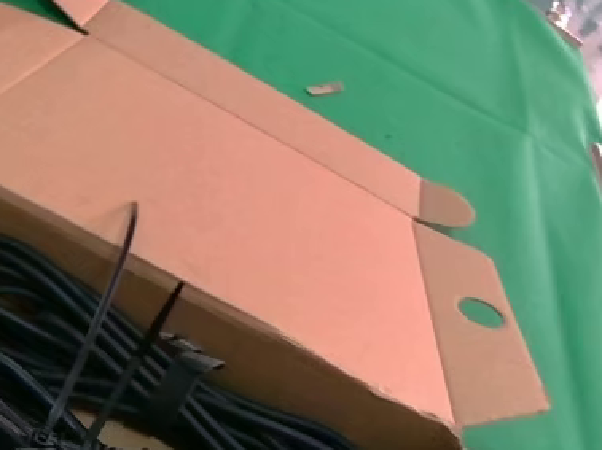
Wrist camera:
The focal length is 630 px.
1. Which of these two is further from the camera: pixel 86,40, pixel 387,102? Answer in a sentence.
Between pixel 387,102 and pixel 86,40, the one that lies farther from the camera is pixel 387,102.
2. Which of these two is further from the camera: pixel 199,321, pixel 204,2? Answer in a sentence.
Between pixel 204,2 and pixel 199,321, the one that lies farther from the camera is pixel 204,2.
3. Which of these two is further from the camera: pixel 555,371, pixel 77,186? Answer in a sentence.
Between pixel 77,186 and pixel 555,371, the one that lies farther from the camera is pixel 555,371.
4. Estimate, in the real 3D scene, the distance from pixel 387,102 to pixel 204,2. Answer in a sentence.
The vector from pixel 387,102 to pixel 204,2 has a length of 15.6 cm.
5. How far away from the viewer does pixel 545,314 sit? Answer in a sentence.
From the viewpoint of this photo, pixel 545,314 is 43.4 cm away.
